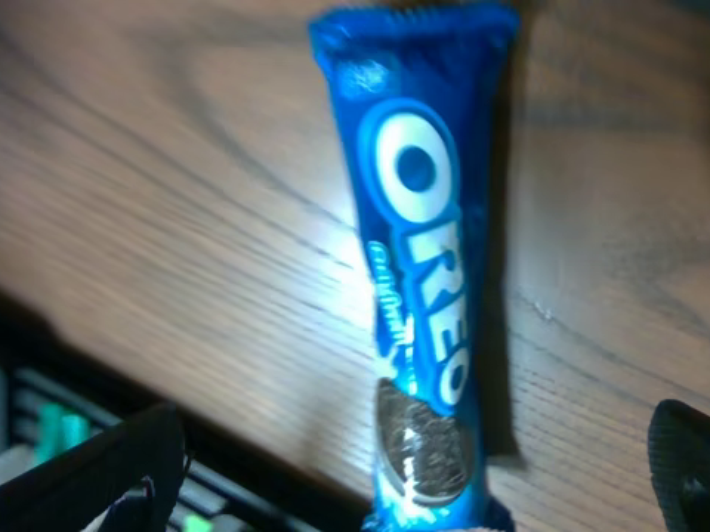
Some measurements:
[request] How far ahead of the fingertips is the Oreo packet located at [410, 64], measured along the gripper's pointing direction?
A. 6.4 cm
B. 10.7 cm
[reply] A.
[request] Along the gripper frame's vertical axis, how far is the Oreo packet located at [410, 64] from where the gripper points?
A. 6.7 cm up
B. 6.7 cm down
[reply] A.
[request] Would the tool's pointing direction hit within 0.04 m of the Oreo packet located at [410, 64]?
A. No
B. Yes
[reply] A.
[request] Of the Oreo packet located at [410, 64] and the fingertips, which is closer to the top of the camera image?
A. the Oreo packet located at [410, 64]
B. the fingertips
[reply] A.
